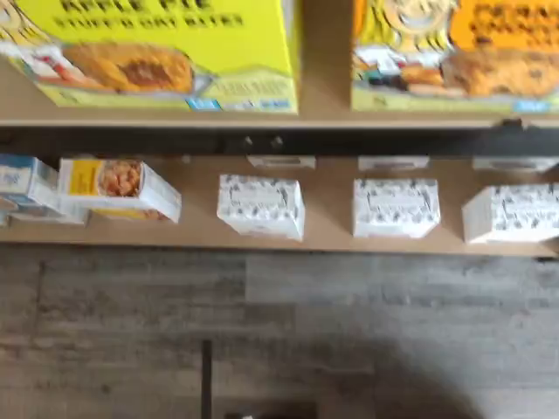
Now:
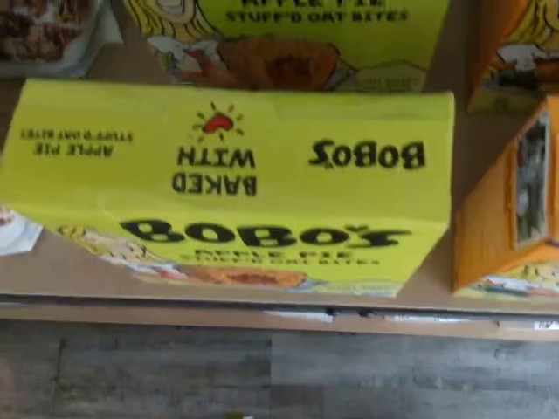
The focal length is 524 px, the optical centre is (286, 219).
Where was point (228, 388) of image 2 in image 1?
[203, 307]
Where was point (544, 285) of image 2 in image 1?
[411, 55]
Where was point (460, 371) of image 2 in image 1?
[429, 288]
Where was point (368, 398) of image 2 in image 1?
[338, 315]
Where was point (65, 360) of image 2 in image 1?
[44, 282]
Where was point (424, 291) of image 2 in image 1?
[325, 108]
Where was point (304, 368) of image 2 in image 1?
[277, 288]
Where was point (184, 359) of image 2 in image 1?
[161, 280]
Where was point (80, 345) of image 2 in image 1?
[60, 268]
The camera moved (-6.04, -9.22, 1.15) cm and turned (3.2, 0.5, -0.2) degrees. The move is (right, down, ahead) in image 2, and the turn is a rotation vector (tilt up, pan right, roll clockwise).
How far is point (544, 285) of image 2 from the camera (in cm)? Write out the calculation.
In image 1: (411, 55)
Lens distortion: small
Corrected for the turn = (411, 55) rotated by (-3.2, -0.5, 0.2) degrees = (405, 87)
Disparity in y = 87 - 285 = -198 px
Pixels from centre = 87 - 219 = -132 px
Depth = (focal length * move down - pixels from centre * move ahead) / disparity = (524 * (-9.22) - (-132) * 1.15) / (-198) = (-4831.28 - (-151.8)) / (-198) = -4679.48 / (-198) = 23.6 cm
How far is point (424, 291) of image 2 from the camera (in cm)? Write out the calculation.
In image 1: (325, 108)
Lens distortion: small
Corrected for the turn = (325, 108) rotated by (-3.2, -0.5, 0.2) degrees = (320, 138)
Disparity in y = 138 - 291 = -153 px
Pixels from centre = 138 - 219 = -81 px
Depth = (focal length * move down - pixels from centre * move ahead) / disparity = (524 * (-9.22) - (-81) * 1.15) / (-153) = (-4831.28 - (-93.15)) / (-153) = -4738.13 / (-153) = 31.0 cm
